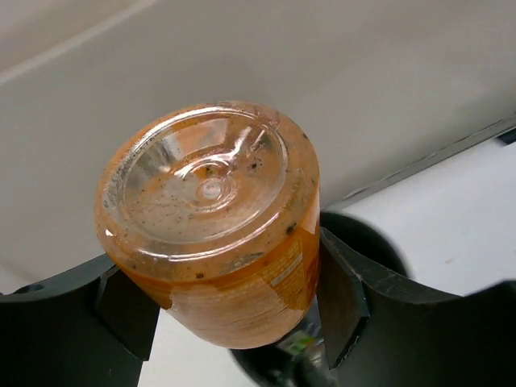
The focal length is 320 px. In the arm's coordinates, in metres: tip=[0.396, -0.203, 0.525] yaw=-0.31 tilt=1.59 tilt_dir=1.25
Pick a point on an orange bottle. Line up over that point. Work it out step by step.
Orange bottle: at (206, 201)
Where the gripper would land: (240, 232)
Offset right in the image ≈ 0.009 m, ignoring height (the point only appears left of the landing spot because of the viewpoint)
Offset up in the image ≈ -0.024 m, ignoring height (the point only appears above the landing spot because of the viewpoint)
Image right, in the arm's axes = (cos(yaw), sin(yaw)) = (cos(-0.31), sin(-0.31)) = (0.952, -0.305)
Image up, in the arm's axes = (-sin(yaw), cos(yaw)) = (0.305, 0.952)
Move = offset right × image right + offset up × image up = 0.009 × (0.952, -0.305) + (-0.024) × (0.305, 0.952) = (0.001, -0.026) m
New position = tip + move = (0.396, -0.203) + (0.001, -0.026) = (0.397, -0.229) m
Length of the move = √(0.001² + (-0.026)²) = 0.026 m
Lined up before moving (within 0.02 m)? 0.026 ≥ 0.02, so no
